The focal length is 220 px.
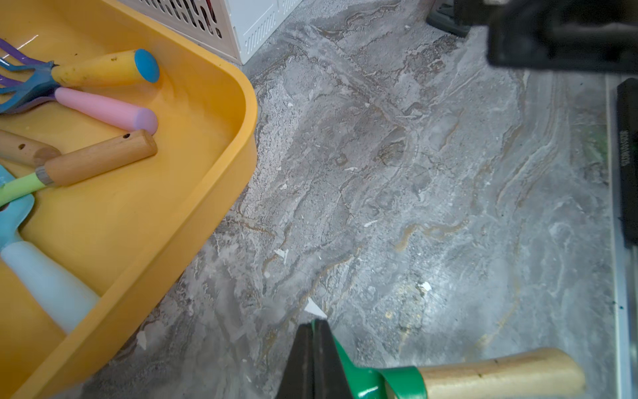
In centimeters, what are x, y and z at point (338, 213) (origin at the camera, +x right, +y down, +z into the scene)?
(2.2, 0.8, 20.1)

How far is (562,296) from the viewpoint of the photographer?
18.1 centimetres

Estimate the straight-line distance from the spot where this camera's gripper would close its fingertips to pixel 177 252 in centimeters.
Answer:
9.8

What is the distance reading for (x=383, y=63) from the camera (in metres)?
0.268

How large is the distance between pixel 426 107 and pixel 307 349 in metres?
0.258

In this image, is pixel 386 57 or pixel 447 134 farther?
pixel 386 57

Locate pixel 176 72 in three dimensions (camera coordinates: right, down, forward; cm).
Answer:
(-11.7, -10.6, 19.2)

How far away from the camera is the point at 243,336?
0.166 m

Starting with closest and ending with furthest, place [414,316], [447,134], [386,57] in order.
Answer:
[414,316] → [447,134] → [386,57]

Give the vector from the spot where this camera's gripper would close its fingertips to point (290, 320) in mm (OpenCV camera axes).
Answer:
(-18, 33, 75)

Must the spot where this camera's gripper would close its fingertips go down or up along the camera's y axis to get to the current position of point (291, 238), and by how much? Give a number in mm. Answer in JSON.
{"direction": "up", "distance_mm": 22}

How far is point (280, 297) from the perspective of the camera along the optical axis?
0.175 meters

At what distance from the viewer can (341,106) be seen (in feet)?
0.799

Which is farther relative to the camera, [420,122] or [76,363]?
[420,122]

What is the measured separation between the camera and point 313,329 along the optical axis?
0.288ft

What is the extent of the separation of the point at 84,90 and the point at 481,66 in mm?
438

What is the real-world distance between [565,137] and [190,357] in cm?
40.1

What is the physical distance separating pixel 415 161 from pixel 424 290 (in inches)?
4.45

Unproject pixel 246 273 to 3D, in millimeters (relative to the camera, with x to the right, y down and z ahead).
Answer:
(-54, 53, 181)

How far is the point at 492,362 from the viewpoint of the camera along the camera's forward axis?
0.422 ft

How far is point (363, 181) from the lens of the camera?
0.699 ft

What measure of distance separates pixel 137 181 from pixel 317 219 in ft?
0.543

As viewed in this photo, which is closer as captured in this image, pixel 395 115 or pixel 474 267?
pixel 474 267

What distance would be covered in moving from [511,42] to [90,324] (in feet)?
0.658

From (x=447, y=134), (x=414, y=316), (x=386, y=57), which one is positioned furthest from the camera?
(x=386, y=57)

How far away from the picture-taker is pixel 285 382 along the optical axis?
0.209 ft

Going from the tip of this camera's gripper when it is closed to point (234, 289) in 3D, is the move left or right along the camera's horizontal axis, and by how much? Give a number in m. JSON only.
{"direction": "left", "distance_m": 0.062}
